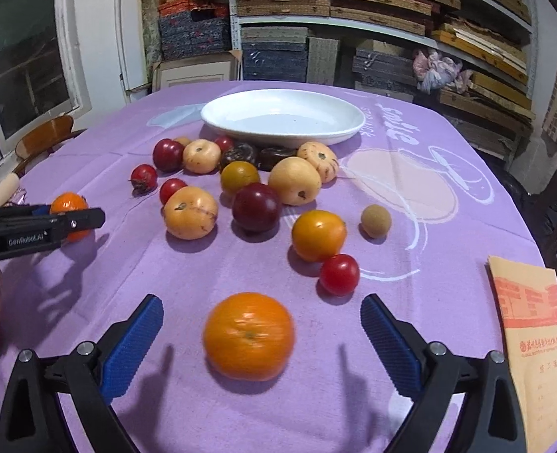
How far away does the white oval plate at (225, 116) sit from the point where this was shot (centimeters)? 39.0 cm
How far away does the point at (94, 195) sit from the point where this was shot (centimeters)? 24.7 cm
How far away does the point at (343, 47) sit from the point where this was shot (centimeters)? 116.1 cm
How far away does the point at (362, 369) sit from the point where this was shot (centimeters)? 12.6 cm
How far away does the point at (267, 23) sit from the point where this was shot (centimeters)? 108.5 cm
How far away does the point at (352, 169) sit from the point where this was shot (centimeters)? 29.0 cm
